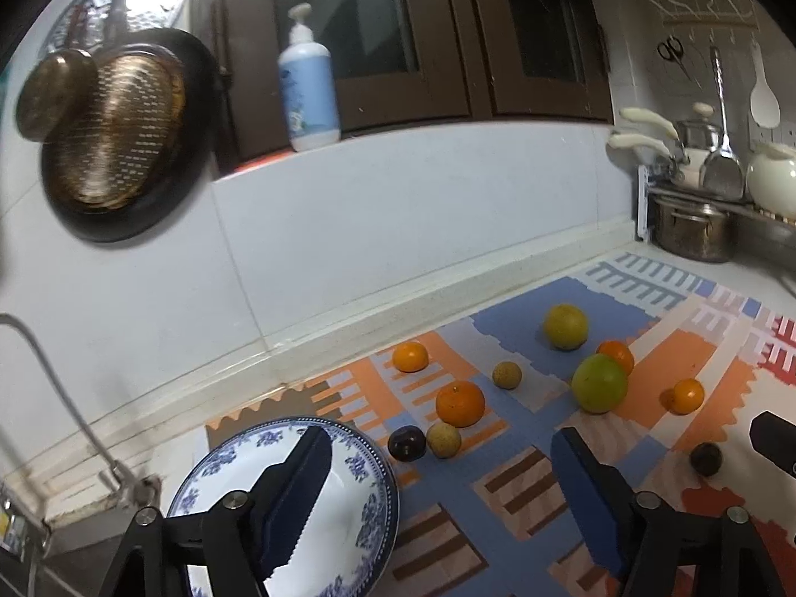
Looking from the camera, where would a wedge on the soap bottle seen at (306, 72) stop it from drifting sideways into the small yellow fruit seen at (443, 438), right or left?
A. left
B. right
B
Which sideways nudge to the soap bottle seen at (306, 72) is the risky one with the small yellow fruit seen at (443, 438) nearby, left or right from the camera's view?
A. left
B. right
B
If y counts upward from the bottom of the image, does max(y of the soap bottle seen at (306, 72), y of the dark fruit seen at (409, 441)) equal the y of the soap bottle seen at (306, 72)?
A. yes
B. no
A
